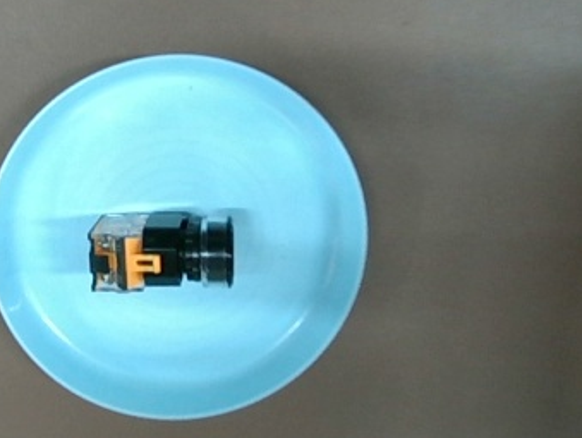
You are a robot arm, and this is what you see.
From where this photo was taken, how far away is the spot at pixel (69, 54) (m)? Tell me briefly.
Roughly 0.304 m from the viewpoint.

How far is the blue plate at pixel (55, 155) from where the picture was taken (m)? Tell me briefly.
0.310 m or so.

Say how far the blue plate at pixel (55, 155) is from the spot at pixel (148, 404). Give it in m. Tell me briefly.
About 0.139 m.

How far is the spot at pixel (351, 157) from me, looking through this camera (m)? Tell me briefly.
Maybe 0.349 m.

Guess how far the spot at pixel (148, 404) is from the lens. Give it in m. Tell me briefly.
About 0.345 m from the camera.

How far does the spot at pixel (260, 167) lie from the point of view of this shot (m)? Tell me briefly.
0.336 m.

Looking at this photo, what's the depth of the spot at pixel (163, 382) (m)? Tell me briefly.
It's about 0.352 m away.

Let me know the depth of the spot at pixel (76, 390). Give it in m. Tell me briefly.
Roughly 0.328 m from the viewpoint.

